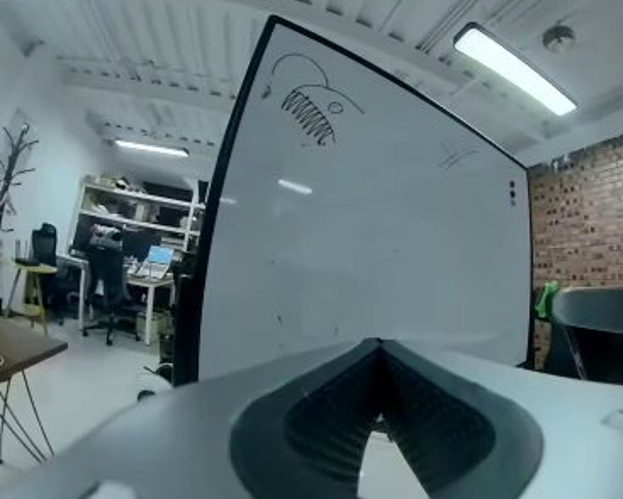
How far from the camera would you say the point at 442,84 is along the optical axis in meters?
1.630

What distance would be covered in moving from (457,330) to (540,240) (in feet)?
7.408

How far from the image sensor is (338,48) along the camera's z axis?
0.516 m

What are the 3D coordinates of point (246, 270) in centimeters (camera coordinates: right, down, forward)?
(-11.1, 3.7, 45.4)

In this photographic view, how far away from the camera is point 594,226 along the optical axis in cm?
135.6

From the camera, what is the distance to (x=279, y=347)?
47.0 cm

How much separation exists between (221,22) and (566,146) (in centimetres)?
338.6

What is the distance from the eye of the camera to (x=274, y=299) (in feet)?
1.541

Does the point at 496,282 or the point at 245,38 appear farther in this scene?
the point at 245,38

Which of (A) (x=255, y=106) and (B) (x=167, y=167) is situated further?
(B) (x=167, y=167)

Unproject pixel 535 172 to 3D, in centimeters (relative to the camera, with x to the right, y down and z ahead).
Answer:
(234.5, -79.0, 197.1)

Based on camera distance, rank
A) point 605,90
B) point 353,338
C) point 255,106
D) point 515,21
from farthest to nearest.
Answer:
point 605,90
point 515,21
point 353,338
point 255,106

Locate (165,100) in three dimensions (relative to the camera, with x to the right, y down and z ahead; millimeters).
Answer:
(-1751, -1606, 2596)

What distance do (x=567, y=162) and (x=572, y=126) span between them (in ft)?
1.306

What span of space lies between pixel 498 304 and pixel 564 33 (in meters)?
1.541

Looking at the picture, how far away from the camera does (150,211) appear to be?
4.015 m

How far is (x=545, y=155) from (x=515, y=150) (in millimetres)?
446

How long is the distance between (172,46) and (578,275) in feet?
14.134

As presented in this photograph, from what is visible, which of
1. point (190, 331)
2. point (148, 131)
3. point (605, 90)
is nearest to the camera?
point (190, 331)

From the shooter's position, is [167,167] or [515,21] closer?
[515,21]

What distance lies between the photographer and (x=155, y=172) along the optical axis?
4183mm

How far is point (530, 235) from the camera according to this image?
850mm

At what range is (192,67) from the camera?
221.9 centimetres
